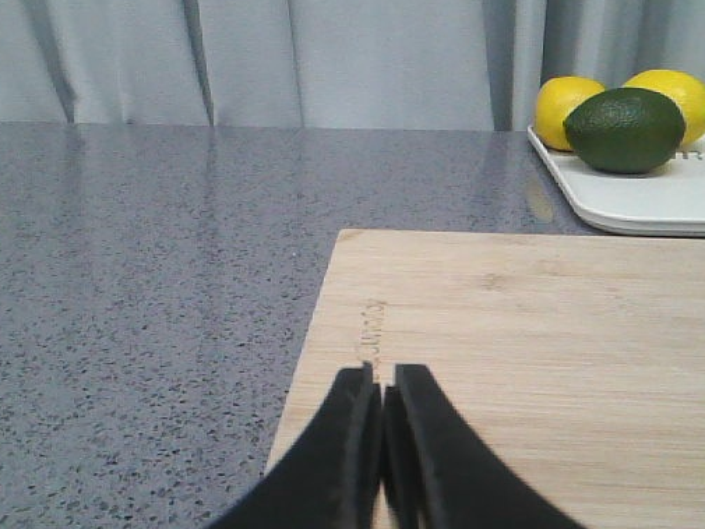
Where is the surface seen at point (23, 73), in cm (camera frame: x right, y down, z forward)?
(-30.7, -17.9, 65.5)

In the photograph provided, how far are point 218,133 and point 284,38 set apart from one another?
110 millimetres

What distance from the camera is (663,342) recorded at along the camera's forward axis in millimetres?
273

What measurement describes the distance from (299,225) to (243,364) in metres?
0.164

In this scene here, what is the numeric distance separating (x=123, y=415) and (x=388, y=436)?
169 millimetres

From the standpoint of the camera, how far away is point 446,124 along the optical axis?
2.191ft

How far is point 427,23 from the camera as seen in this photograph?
62.4cm

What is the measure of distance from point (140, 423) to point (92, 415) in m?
0.019

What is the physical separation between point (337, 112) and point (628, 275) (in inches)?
15.60

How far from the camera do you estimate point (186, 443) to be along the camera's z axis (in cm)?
24.1

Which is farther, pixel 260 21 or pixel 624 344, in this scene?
pixel 260 21

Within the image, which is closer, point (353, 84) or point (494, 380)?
point (494, 380)

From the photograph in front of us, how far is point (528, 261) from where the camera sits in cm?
34.5

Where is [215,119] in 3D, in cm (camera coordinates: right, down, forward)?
(-13.2, -14.1, 66.8)

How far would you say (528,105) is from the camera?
0.658 meters

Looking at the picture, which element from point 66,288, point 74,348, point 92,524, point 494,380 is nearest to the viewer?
point 92,524

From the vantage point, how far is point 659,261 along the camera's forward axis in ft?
1.130

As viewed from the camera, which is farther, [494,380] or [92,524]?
[494,380]

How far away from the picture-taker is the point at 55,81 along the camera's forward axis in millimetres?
664

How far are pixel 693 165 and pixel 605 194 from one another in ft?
0.392

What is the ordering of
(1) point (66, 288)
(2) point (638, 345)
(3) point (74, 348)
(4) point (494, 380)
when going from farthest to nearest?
(1) point (66, 288)
(3) point (74, 348)
(2) point (638, 345)
(4) point (494, 380)

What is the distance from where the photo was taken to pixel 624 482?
0.201 meters

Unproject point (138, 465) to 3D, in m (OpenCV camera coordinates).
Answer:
(-0.070, 0.066, 0.232)
